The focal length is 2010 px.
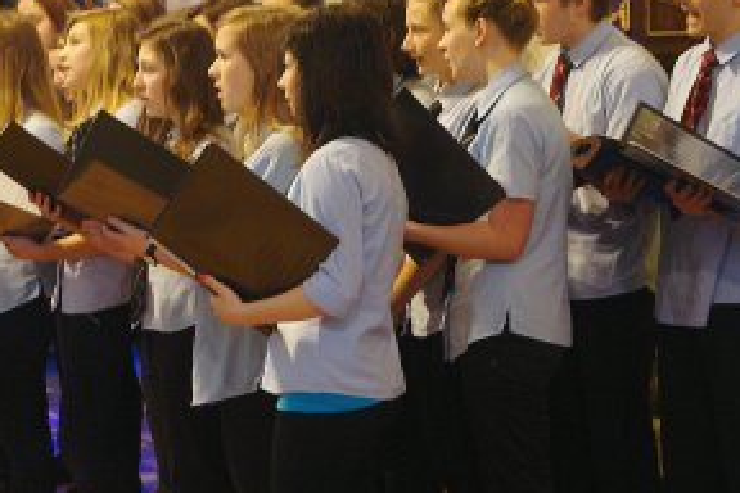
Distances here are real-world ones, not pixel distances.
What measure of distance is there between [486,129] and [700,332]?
2.39 ft

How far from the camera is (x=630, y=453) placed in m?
4.88

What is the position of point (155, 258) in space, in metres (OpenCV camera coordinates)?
(-0.44, 0.02, 4.10)

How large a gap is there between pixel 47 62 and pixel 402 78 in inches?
41.0

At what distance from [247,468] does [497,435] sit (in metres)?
0.54

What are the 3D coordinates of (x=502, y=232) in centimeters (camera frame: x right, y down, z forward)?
(27, -3, 416)

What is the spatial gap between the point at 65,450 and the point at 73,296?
0.40 m

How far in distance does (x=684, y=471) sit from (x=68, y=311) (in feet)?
5.31

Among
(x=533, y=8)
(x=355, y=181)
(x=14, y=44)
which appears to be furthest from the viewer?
(x=14, y=44)

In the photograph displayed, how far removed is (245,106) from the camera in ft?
13.9

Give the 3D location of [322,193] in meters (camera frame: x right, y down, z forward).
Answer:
(-0.09, -0.10, 3.74)

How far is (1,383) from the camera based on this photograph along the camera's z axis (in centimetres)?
554

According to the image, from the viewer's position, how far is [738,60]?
179 inches

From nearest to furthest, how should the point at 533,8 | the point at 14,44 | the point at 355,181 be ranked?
the point at 355,181
the point at 533,8
the point at 14,44

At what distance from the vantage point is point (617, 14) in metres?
7.99

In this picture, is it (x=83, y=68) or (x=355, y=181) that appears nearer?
(x=355, y=181)

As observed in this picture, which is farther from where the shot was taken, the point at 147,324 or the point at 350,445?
the point at 147,324

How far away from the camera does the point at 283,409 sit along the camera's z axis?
152 inches

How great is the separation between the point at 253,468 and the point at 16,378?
1431mm

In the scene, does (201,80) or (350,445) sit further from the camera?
(201,80)

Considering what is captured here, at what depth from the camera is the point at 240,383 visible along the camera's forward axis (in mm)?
4317

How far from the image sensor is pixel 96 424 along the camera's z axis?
5.13 metres

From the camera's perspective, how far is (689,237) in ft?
15.0
